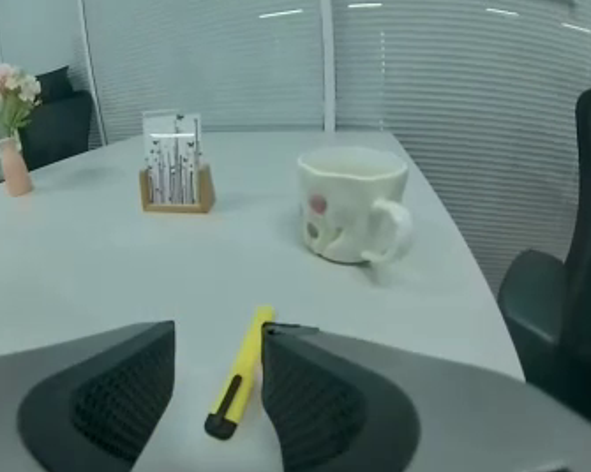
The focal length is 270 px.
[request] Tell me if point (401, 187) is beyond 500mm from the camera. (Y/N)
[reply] N
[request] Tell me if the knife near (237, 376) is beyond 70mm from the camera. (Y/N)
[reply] Y
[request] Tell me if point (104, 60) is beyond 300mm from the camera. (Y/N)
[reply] Y
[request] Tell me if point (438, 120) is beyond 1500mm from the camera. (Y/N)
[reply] N
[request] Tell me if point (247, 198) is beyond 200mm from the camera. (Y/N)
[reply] Y
